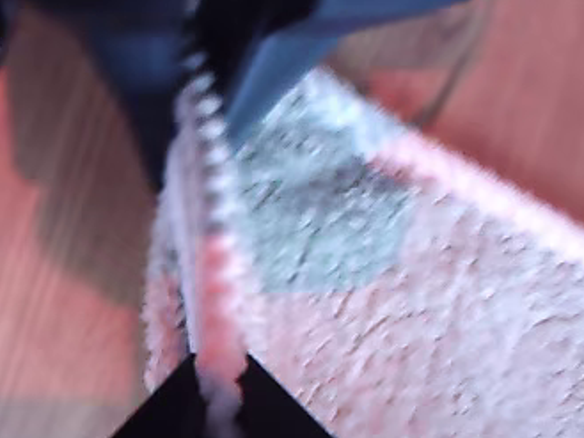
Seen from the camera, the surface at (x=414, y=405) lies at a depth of 8.5 inches.
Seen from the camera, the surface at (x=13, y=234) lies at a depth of 7.3 inches.
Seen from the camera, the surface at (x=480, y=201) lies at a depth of 8.8 inches.
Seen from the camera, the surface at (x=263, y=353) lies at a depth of 8.0 inches.
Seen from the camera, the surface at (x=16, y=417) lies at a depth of 7.3 inches.
